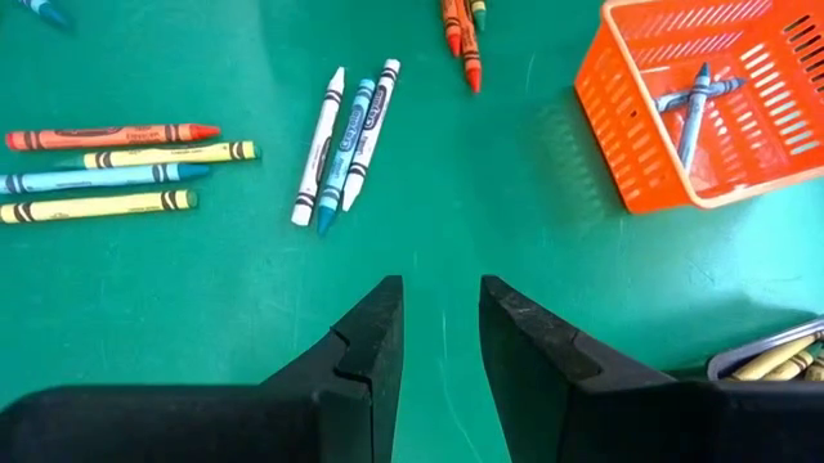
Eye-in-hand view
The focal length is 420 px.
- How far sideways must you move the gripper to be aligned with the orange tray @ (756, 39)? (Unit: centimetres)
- right by 21 cm
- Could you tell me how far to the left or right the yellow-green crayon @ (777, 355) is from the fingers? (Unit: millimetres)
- right by 184 mm
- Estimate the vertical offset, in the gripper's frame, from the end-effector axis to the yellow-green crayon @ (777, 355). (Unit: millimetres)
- down by 85 mm
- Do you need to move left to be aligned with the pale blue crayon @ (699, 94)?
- no
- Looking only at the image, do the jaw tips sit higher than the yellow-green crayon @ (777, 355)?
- yes
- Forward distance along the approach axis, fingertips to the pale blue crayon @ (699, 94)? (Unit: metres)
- 0.17 m
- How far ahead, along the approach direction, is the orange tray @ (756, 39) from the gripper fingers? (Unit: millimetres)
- 198 mm
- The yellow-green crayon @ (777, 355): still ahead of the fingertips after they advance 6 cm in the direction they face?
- yes
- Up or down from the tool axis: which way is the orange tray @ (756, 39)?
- up
